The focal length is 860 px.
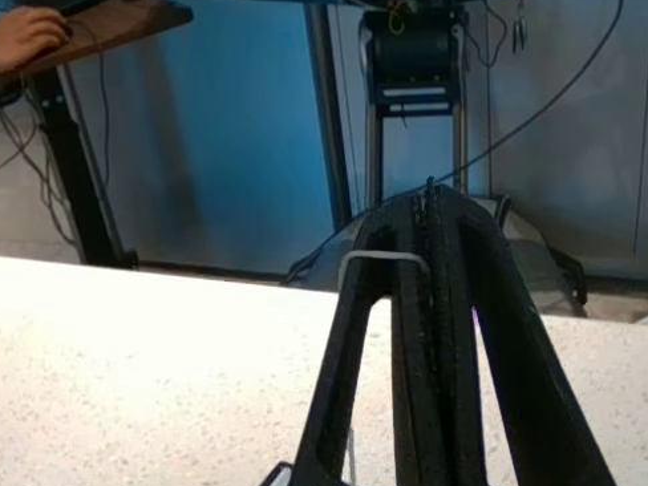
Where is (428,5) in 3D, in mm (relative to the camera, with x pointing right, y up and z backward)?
(153, 348, -1255)

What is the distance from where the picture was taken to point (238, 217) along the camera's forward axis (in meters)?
1.890

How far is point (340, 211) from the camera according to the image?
70.93 inches

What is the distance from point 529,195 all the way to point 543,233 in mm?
86

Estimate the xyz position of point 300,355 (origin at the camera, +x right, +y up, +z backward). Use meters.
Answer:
(-0.015, -0.073, -0.561)

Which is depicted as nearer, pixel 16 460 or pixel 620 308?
pixel 16 460

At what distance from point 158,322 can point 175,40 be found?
119.3cm

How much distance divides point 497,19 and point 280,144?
525 millimetres

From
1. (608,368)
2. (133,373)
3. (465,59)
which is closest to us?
(608,368)

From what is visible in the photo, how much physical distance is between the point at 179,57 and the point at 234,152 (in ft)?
0.722

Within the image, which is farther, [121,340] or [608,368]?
[121,340]

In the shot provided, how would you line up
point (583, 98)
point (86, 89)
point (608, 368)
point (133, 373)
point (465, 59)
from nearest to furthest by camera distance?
point (608, 368) < point (133, 373) < point (465, 59) < point (583, 98) < point (86, 89)

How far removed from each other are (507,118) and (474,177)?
0.459 ft

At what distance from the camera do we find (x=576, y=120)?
1.511 meters

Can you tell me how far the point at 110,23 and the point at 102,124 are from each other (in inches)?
20.74

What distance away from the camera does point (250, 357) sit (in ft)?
1.851

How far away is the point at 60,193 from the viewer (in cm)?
163.9

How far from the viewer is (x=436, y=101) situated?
1313mm

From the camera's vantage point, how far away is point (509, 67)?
148.1cm

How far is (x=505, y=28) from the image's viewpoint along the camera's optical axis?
1.444 meters

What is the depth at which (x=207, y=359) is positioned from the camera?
1.857 feet

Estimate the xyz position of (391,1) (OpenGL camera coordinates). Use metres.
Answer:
(0.098, 0.355, -1.259)

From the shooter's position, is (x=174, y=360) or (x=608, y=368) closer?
(x=608, y=368)
